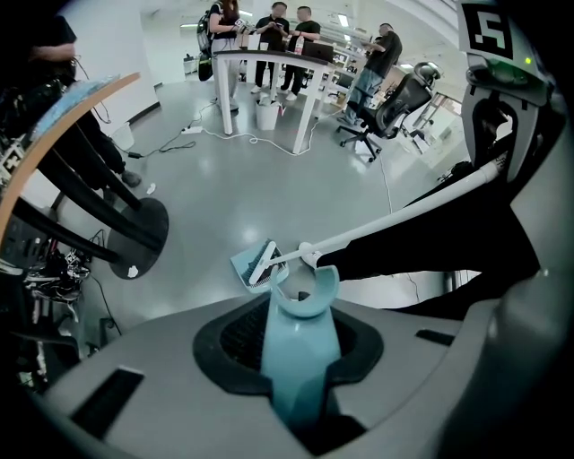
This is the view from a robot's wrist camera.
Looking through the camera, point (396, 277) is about 84.5 centimeters away.
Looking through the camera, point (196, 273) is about 65.2 centimeters away.
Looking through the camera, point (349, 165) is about 127.2 centimeters away.
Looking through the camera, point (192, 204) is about 81.2 centimeters away.
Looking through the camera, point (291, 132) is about 136.0 centimeters away.
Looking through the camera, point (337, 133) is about 157.0 centimeters away.
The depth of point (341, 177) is 115.9 centimeters.
